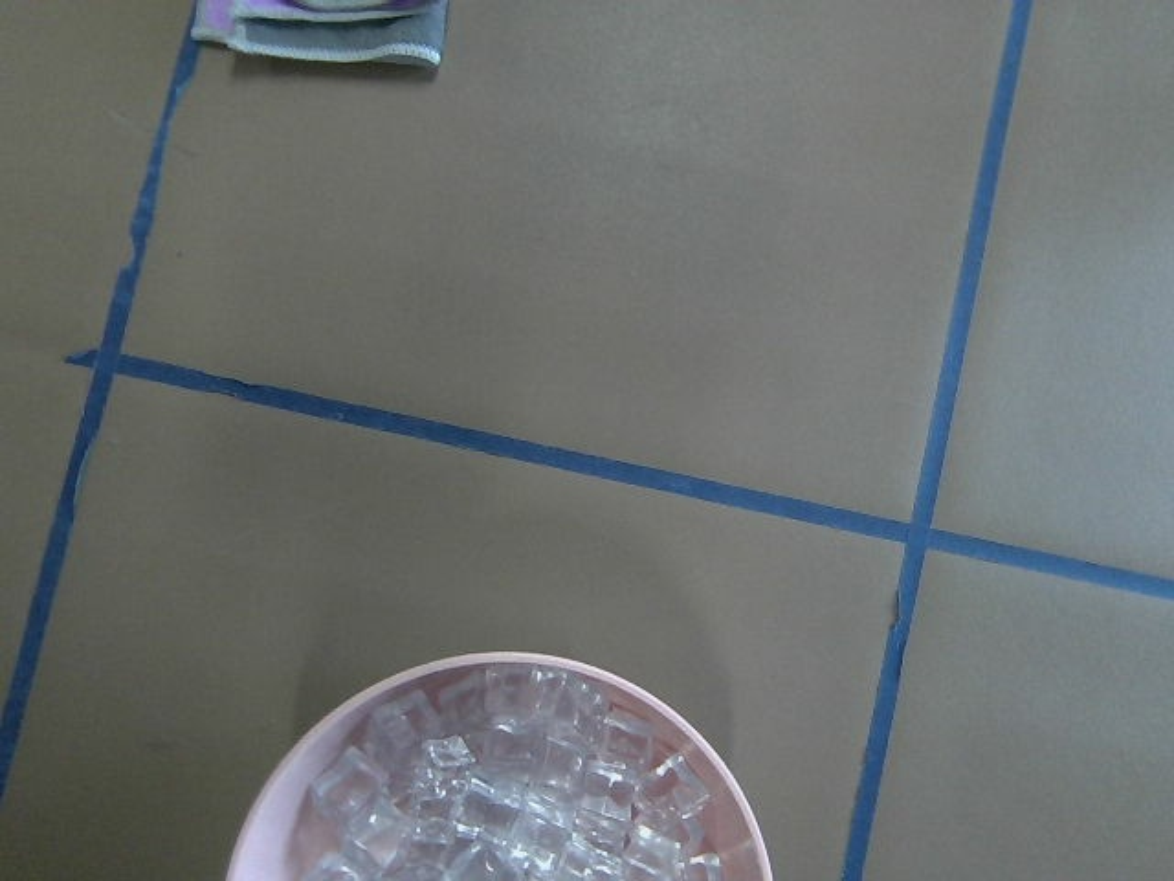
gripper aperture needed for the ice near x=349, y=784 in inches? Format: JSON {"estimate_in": 1.1}
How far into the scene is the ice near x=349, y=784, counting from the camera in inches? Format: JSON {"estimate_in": 13.9}
